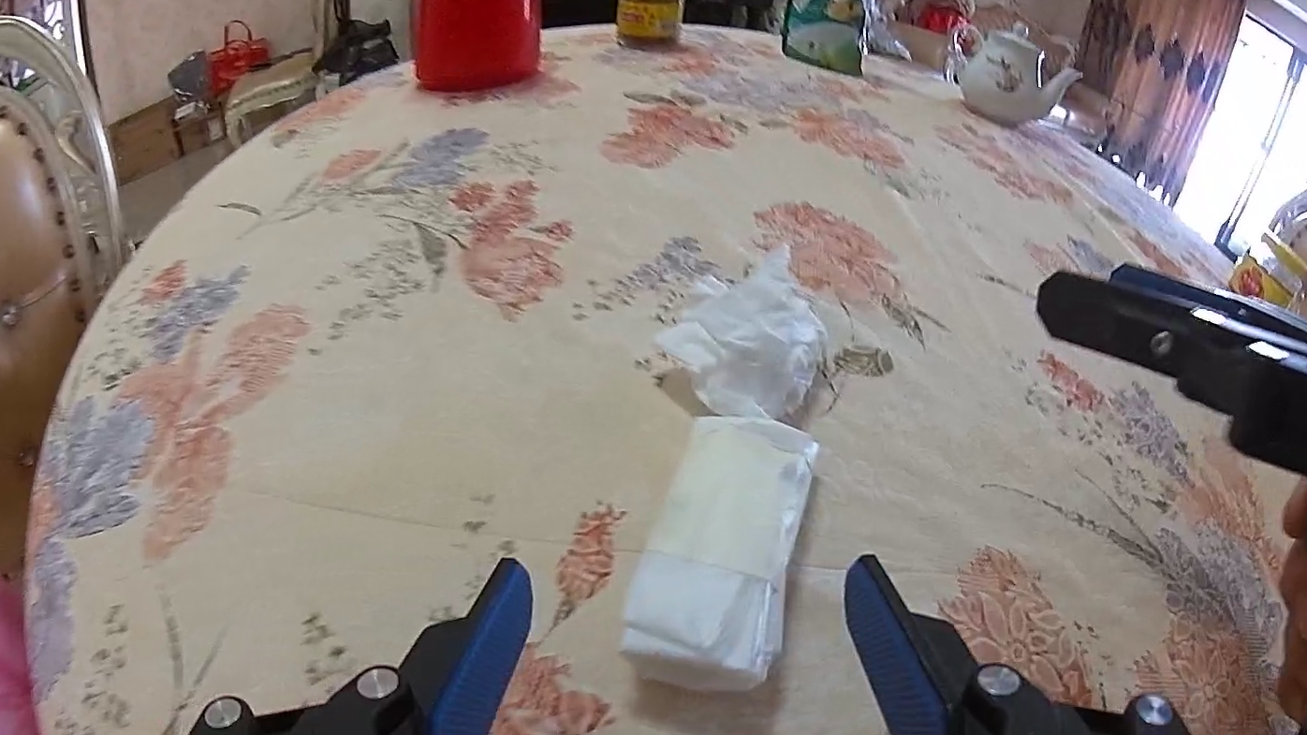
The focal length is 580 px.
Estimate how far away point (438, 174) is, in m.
0.342
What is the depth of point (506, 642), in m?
0.104
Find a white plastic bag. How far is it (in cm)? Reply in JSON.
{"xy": [704, 609], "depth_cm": 13.8}
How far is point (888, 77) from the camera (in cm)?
75.0
